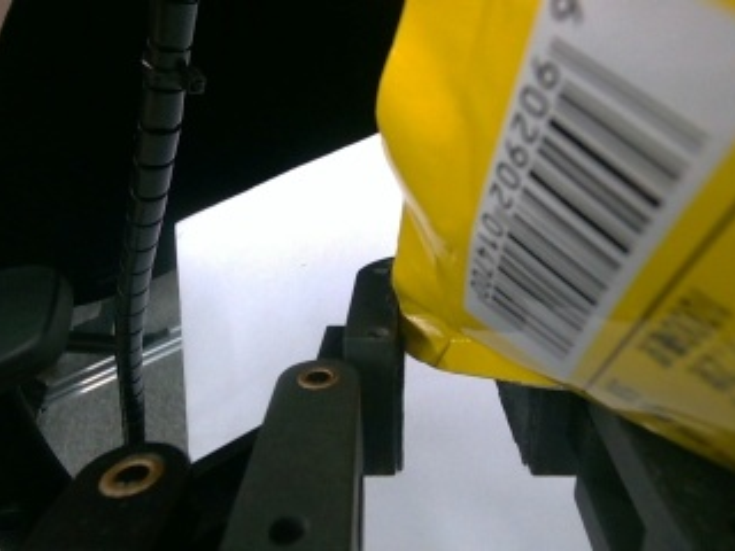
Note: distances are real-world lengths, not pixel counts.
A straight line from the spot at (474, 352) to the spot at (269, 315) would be 24 cm long.
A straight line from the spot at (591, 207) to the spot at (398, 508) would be 19 cm long.
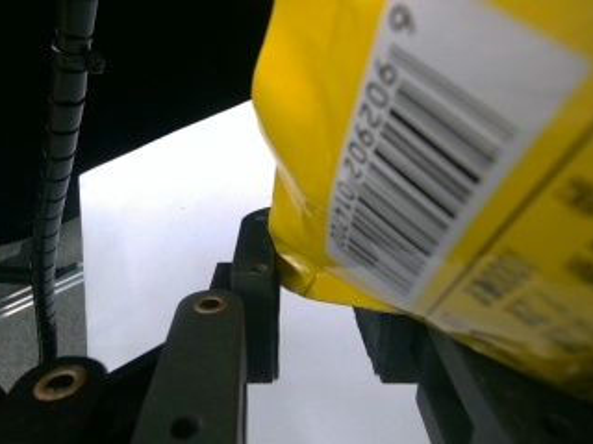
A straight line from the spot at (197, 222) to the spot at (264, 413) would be 15 cm long.
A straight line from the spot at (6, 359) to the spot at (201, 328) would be 129 cm long.
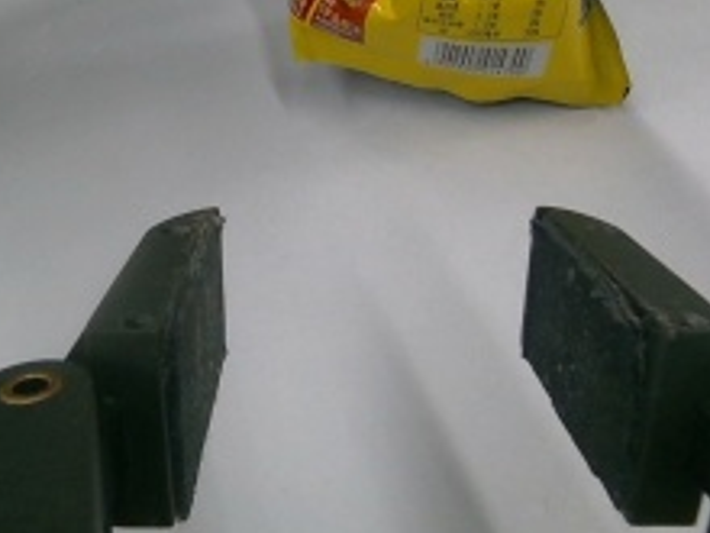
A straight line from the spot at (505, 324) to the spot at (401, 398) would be 3 cm long.
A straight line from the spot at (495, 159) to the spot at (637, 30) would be 7 cm long.
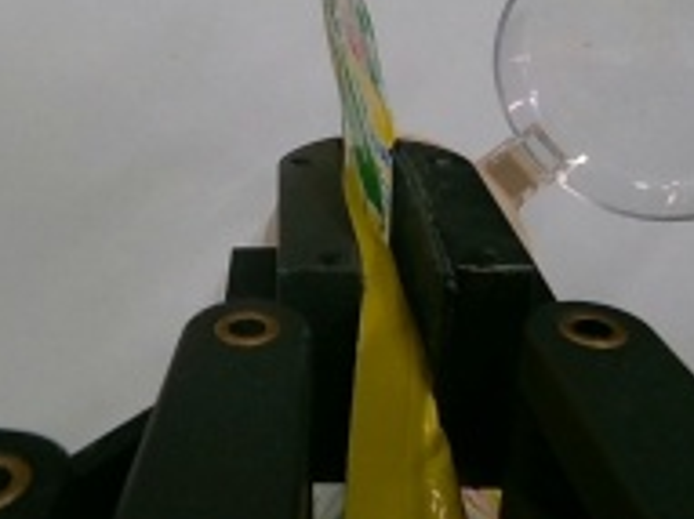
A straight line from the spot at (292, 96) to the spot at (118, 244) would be 10 cm long.
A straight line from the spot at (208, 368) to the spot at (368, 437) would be 2 cm long.
